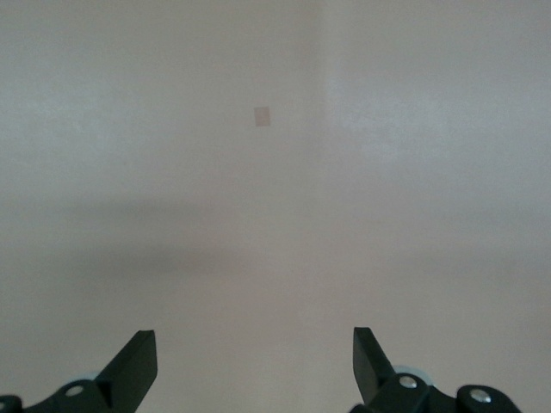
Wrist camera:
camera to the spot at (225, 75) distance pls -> Approx. 52.5 centimetres
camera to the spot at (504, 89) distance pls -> Approx. 54.0 centimetres
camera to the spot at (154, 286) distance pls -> Approx. 57.4 centimetres
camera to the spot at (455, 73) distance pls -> Approx. 53.4 centimetres
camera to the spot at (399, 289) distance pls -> Approx. 58.7 centimetres
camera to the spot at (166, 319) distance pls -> Approx. 58.4 centimetres
